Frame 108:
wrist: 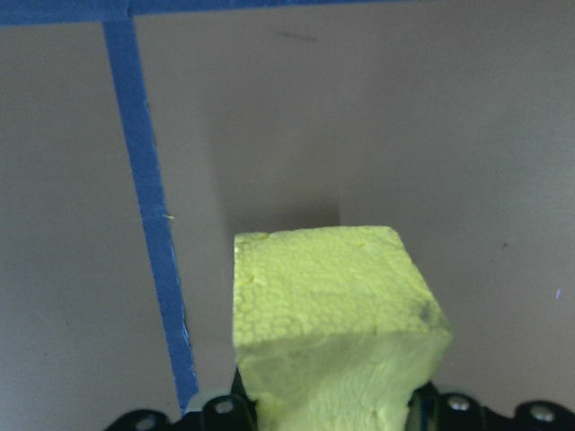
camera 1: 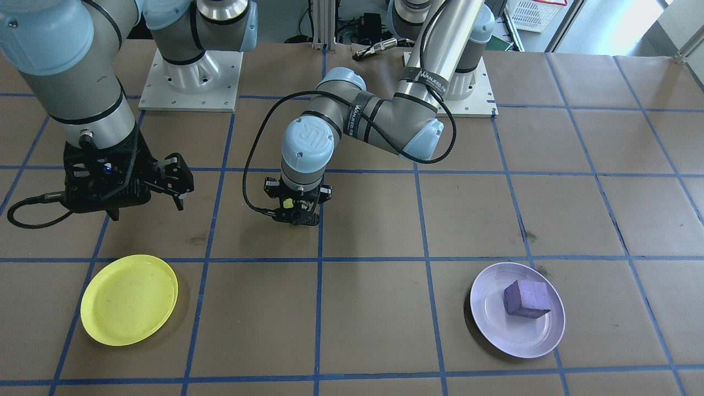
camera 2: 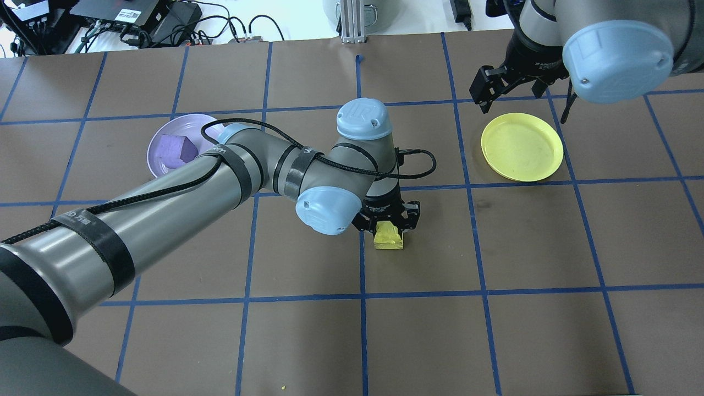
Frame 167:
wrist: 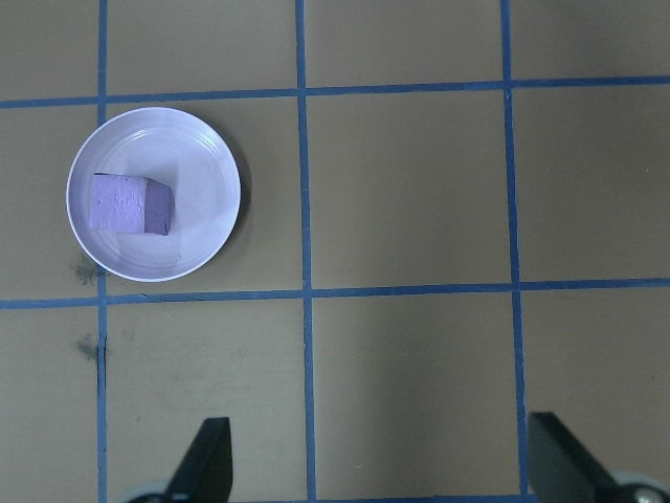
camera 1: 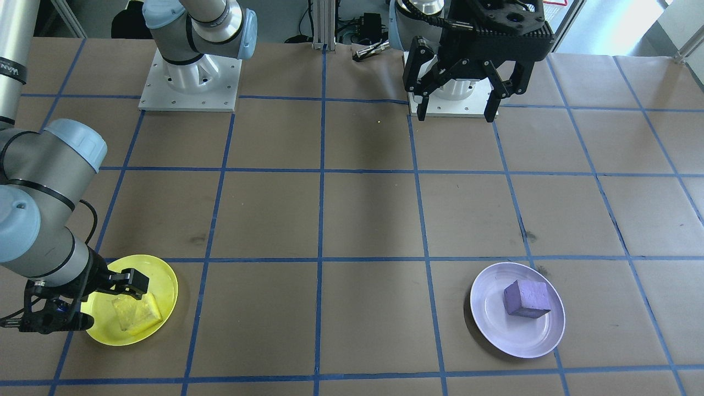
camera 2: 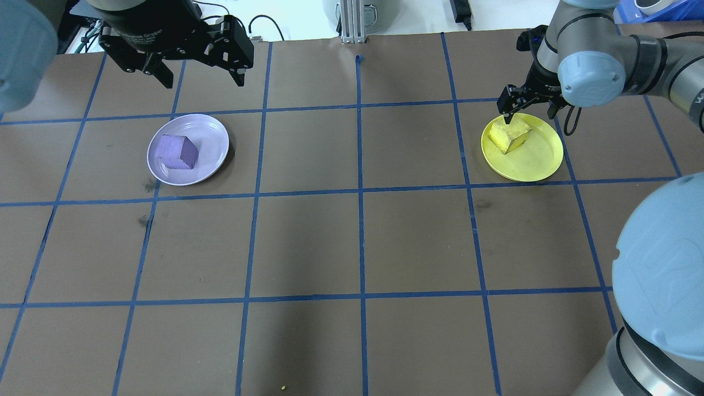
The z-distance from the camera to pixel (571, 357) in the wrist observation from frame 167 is 55 cm.
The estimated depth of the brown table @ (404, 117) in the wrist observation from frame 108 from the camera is 17 cm.
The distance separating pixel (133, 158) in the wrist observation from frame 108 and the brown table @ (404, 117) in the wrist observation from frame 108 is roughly 11 cm.
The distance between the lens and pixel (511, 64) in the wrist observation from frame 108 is 17 cm.
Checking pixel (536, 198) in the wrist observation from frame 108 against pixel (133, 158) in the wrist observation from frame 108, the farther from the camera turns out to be pixel (536, 198) in the wrist observation from frame 108.
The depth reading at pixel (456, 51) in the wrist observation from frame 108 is 16 cm.
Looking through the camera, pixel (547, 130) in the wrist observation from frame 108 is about 18 cm away.
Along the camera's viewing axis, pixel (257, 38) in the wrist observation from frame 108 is 15 cm out.
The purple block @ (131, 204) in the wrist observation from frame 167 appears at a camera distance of 51 cm.
